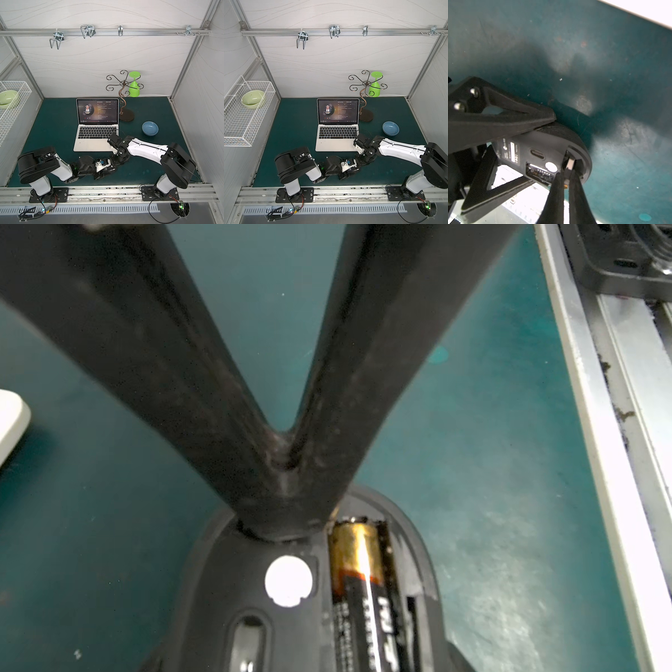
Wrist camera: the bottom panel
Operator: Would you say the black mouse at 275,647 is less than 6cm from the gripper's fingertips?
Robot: yes
